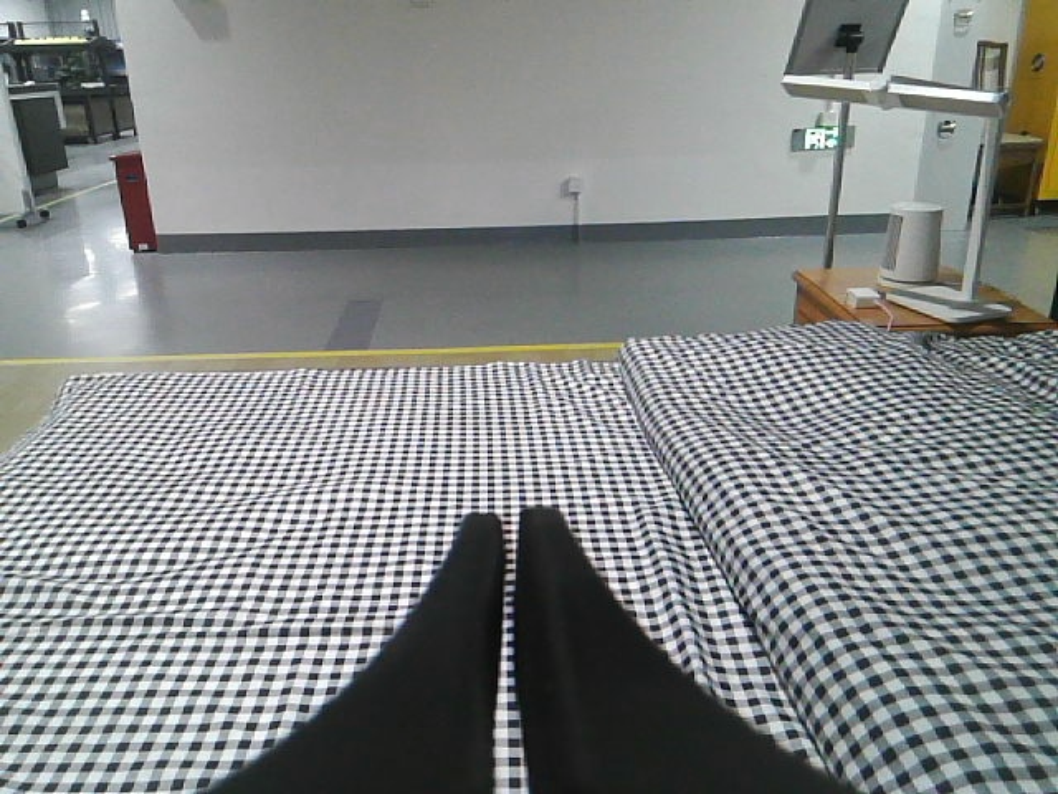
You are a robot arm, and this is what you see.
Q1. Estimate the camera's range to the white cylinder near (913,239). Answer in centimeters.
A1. Around 188.5 centimeters

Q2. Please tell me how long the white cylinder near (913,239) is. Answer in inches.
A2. Around 7.1 inches

